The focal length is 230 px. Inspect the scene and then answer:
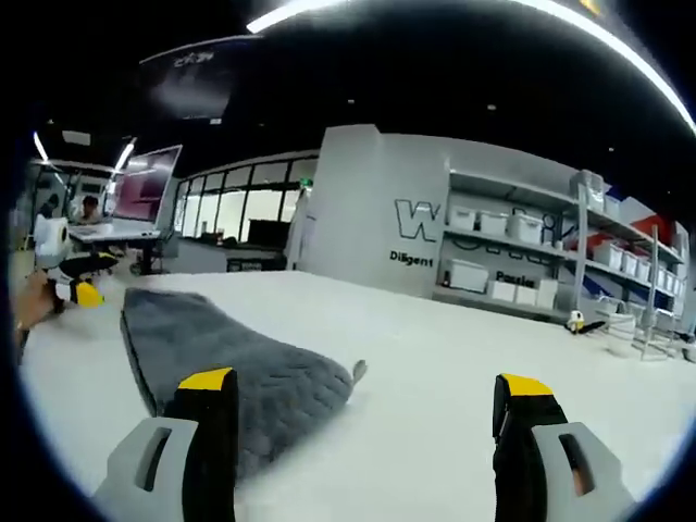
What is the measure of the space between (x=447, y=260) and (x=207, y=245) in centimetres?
255.6

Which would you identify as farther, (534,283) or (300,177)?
(300,177)

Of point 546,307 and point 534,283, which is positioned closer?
point 546,307

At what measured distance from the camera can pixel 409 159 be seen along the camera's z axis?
2.61m

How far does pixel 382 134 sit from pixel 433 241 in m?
1.62

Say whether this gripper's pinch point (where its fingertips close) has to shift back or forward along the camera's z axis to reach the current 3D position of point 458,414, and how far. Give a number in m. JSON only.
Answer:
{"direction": "forward", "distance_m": 0.082}

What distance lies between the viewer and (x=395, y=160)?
8.741ft

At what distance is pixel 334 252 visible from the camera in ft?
9.35

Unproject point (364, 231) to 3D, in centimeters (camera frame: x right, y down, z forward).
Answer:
(4.0, -51.0, 281.2)

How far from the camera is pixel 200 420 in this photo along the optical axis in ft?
0.22

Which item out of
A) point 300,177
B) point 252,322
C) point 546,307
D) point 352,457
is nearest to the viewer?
point 352,457

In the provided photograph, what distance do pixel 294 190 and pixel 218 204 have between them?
229.7 centimetres

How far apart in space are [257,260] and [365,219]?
1399mm

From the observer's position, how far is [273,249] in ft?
8.90

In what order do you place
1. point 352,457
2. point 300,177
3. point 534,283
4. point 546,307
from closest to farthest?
point 352,457
point 546,307
point 534,283
point 300,177

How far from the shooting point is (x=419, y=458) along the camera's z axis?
0.14 metres

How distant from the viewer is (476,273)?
2057mm

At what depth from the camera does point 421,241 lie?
8.574 ft

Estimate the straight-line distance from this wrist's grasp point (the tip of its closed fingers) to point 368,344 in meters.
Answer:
0.28

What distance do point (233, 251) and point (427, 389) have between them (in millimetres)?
2341

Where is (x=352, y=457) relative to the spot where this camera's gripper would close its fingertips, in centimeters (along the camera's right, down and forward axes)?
(-1.8, 9.5, 1.5)

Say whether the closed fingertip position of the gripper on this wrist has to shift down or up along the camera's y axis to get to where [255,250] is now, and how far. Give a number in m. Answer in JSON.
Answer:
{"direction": "up", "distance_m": 0.303}

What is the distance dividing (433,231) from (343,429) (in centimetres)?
260.9

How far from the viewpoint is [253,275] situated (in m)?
0.84

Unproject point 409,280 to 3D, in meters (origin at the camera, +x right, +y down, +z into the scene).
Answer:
(0.562, 0.090, 2.667)

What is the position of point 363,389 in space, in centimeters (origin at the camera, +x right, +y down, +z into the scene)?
(0.3, 14.1, 25.1)

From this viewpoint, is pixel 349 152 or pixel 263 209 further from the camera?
pixel 263 209
